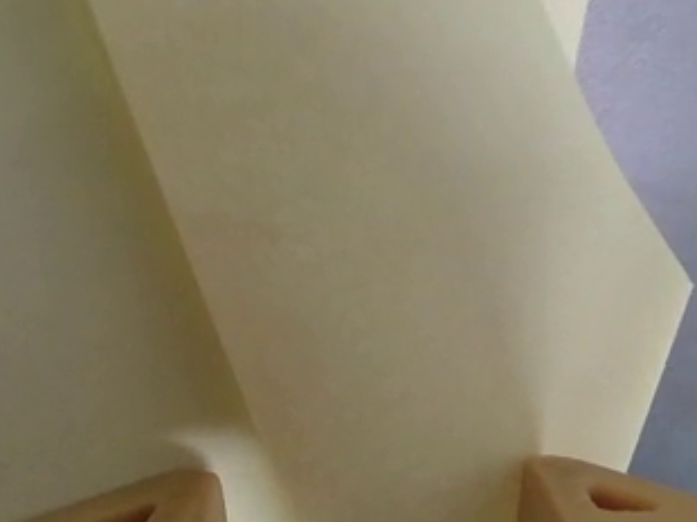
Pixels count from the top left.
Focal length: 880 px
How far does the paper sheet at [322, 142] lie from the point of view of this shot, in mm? 86 mm
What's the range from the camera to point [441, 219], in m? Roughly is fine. 0.10 m
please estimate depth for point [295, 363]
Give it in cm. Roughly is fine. 10 cm
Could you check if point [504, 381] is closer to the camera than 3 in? no
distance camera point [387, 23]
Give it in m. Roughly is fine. 0.09 m
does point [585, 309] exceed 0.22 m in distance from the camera no
